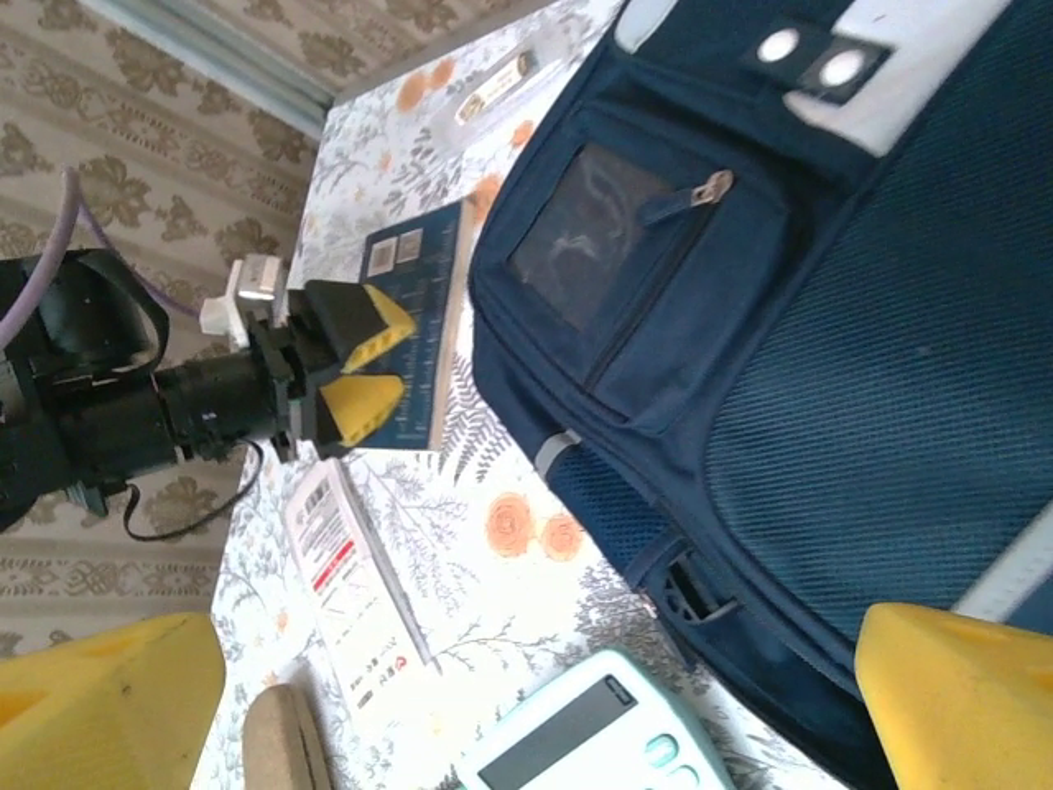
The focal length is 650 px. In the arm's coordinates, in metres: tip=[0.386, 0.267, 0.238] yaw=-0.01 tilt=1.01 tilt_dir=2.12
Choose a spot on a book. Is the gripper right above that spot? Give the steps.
Book: pixel (374, 641)
Going straight down, the gripper lands at: (841, 631)
Offset right in the image: about -0.329 m
Offset up in the image: about 0.002 m
Image right, in the arm's axes = (cos(yaw), sin(yaw)) = (cos(-0.01), sin(-0.01)) = (1.000, -0.010)
Image up, in the arm's axes = (-sin(yaw), cos(yaw)) = (0.010, 1.000)
Move = offset right * image right + offset up * image up = -0.329 * (1.000, -0.010) + 0.002 * (0.010, 1.000) = (-0.329, 0.005) m
Goal = tip + move = (0.386, 0.267) + (-0.329, 0.005) = (0.057, 0.272) m
Distance to move = sqrt((-0.329)^2 + 0.005^2) = 0.329 m
Lined up (within 0.02 m)? 0.329 >= 0.02, so no
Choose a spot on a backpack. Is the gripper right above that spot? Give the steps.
Backpack: pixel (762, 275)
Going straight down, the gripper lands at: (841, 631)
Offset right in the image: about -0.001 m
Offset up in the image: about 0.121 m
Image right, in the arm's axes = (cos(yaw), sin(yaw)) = (cos(-0.01), sin(-0.01)) = (1.000, -0.010)
Image up, in the arm's axes = (-sin(yaw), cos(yaw)) = (0.010, 1.000)
Move = offset right * image right + offset up * image up = -0.001 * (1.000, -0.010) + 0.121 * (0.010, 1.000) = (0.000, 0.121) m
Goal = tip + move = (0.386, 0.267) + (0.000, 0.121) = (0.386, 0.388) m
Distance to move = sqrt(0.000^2 + 0.121^2) = 0.121 m
Lined up (within 0.02 m)? 0.121 >= 0.02, so no
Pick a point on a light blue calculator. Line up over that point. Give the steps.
Light blue calculator: pixel (604, 728)
Going straight down, the gripper lands at: (841, 631)
Offset right in the image: about -0.122 m
Offset up in the image: about -0.038 m
Image right, in the arm's axes = (cos(yaw), sin(yaw)) = (cos(-0.01), sin(-0.01)) = (1.000, -0.010)
Image up, in the arm's axes = (-sin(yaw), cos(yaw)) = (0.010, 1.000)
Move = offset right * image right + offset up * image up = -0.122 * (1.000, -0.010) + (-0.038) * (0.010, 1.000) = (-0.122, -0.037) m
Goal = tip + move = (0.386, 0.267) + (-0.122, -0.037) = (0.264, 0.230) m
Distance to move = sqrt((-0.122)^2 + (-0.037)^2) = 0.127 m
Already lined up (within 0.02 m)? 0.127 >= 0.02, so no
